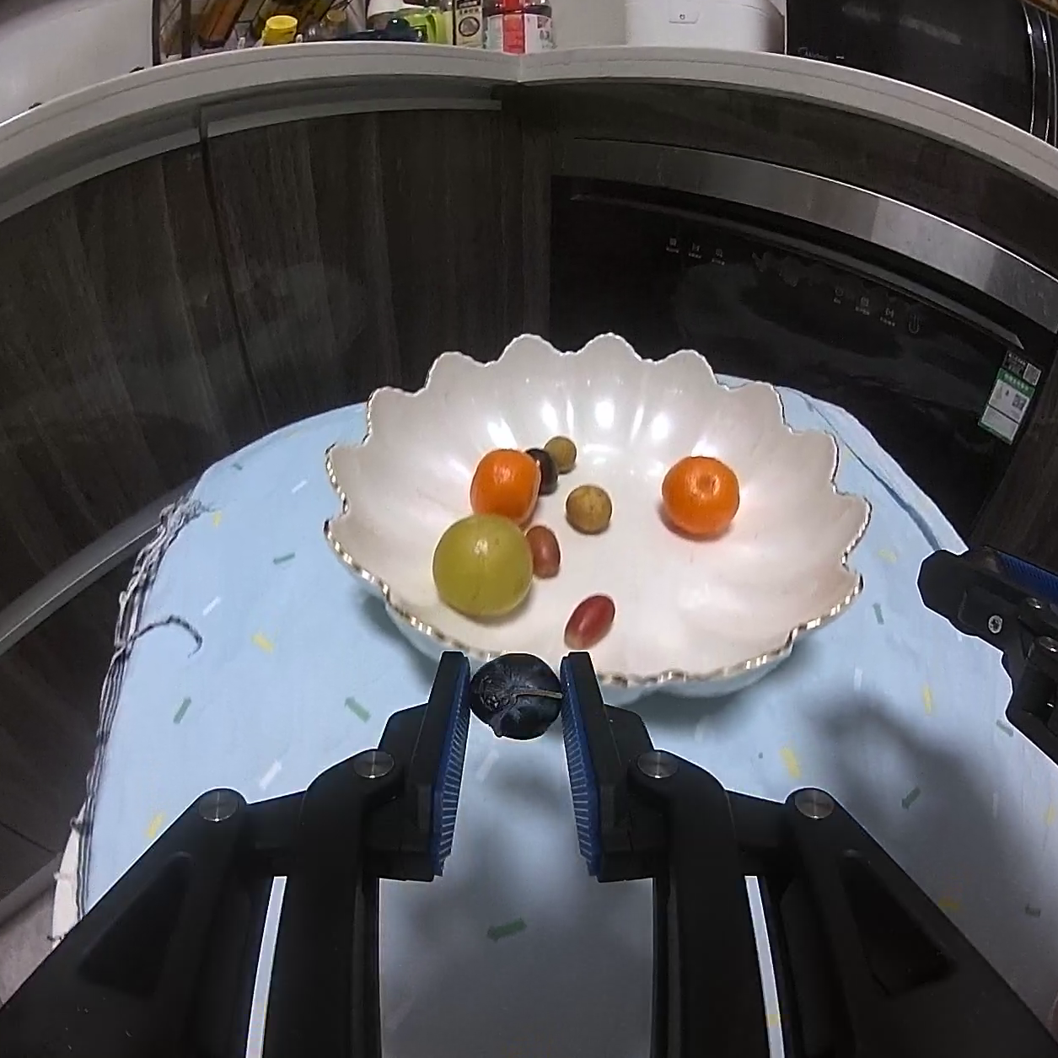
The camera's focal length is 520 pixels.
the blueberry at [518, 690] width (real): 2 centimeters.
the green round fruit grip opening: 5 centimeters.
point-to-point distance the blueberry at [518, 690]–the green round fruit at [480, 565]: 12 centimeters.
